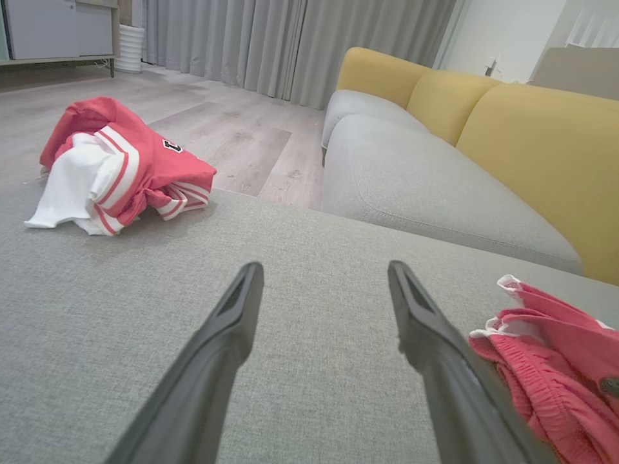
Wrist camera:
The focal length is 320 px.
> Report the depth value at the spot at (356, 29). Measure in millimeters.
3251mm
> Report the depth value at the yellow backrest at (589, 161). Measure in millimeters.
776mm
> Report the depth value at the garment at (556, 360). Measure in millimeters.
212mm
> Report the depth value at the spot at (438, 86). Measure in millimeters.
2025mm
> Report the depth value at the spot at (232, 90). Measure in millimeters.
3282mm
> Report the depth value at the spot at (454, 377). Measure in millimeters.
65mm
